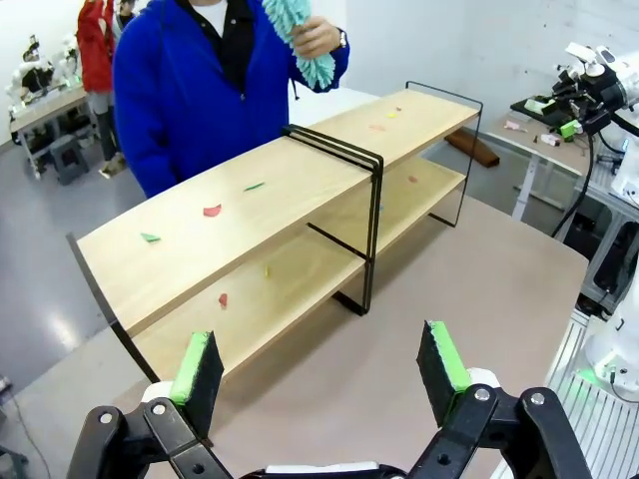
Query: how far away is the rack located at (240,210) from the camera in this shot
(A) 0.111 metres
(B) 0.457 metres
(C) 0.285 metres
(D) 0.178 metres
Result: (B) 0.457 metres
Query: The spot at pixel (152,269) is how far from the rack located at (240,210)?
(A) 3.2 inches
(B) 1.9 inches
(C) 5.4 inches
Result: (C) 5.4 inches
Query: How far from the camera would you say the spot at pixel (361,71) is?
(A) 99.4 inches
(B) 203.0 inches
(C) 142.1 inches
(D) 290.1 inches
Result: (A) 99.4 inches
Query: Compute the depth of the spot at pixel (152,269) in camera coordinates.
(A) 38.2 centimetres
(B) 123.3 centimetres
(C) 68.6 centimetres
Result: (A) 38.2 centimetres
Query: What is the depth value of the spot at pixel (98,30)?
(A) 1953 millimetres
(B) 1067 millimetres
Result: (A) 1953 millimetres
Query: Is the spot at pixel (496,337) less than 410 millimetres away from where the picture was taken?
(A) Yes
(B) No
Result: (B) No
